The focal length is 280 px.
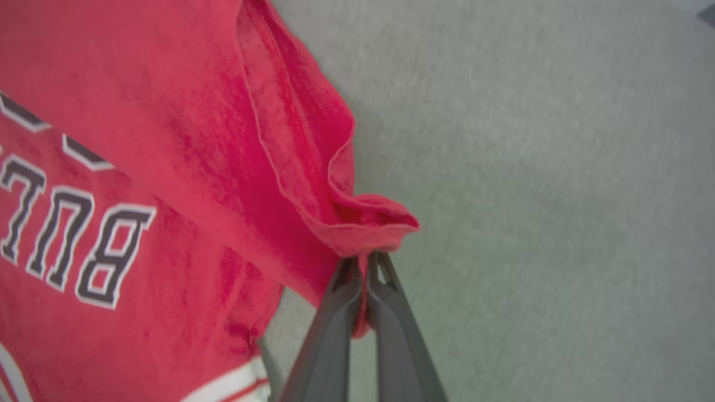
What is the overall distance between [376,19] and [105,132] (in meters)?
0.177

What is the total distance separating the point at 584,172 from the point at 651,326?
0.364 feet

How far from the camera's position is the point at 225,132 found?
0.157 m

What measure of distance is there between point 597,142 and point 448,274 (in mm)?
129

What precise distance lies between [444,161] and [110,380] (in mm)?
250

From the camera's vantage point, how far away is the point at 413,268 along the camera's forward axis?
166 millimetres

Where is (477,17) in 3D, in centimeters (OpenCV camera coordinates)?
(7.8, -11.9, 17.5)

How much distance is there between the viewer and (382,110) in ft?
0.557

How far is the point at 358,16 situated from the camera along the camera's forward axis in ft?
0.569

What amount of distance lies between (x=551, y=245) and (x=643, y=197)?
0.072m

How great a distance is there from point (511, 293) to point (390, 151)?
11.4 cm

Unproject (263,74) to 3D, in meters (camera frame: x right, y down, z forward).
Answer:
(-0.055, -0.074, 0.160)

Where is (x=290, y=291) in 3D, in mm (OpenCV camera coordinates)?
(-39, 53, 161)

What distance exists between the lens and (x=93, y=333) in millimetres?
165

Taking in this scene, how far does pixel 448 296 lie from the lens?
0.543ft

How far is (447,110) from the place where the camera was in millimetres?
171

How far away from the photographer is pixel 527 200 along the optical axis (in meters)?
0.169

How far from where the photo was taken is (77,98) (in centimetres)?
15.6
